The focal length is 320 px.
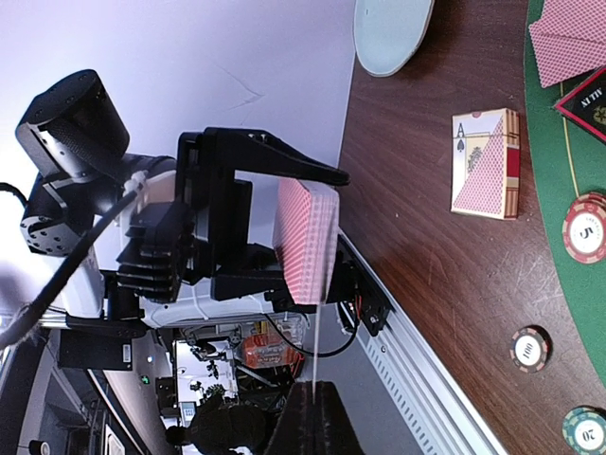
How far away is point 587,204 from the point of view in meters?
0.154

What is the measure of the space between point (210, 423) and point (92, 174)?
2622 mm

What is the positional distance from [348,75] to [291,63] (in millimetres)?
110

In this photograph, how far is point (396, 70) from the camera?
345mm

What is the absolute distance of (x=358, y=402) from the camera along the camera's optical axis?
51.1 cm

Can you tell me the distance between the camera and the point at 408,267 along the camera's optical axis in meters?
0.388

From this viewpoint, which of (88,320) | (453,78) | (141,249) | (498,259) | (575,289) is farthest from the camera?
(88,320)

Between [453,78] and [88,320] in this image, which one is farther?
[88,320]

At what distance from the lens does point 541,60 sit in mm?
179

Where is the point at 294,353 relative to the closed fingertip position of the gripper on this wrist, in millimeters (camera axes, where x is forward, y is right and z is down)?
(745, -36, 296)

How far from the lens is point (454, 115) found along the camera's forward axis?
11.57 inches

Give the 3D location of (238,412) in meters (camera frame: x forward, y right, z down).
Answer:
(2.334, -0.581, 1.567)

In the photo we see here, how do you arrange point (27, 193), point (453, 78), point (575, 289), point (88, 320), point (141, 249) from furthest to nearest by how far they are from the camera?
point (27, 193)
point (88, 320)
point (453, 78)
point (575, 289)
point (141, 249)

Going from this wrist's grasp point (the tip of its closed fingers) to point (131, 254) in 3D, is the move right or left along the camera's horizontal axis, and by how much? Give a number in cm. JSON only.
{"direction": "left", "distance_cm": 7.1}

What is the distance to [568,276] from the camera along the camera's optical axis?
0.181 m

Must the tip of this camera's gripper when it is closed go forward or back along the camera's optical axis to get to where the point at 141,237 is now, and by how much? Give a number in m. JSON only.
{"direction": "forward", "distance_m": 0.021}

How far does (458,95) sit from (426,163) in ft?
0.291

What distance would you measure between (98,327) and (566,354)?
1.742 ft

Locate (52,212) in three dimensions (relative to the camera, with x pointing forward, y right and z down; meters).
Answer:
(0.197, -0.200, -0.010)

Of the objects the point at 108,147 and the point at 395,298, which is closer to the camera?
the point at 108,147

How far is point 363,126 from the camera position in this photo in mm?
479

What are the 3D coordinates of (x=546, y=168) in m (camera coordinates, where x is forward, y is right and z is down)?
(0.197, 0.184, -0.044)

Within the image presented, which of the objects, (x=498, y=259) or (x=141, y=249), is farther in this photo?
(x=498, y=259)

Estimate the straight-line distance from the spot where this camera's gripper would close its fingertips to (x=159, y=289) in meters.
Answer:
0.071

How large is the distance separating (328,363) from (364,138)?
465mm

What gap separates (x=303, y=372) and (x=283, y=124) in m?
0.638

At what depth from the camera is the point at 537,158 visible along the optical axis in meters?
0.205
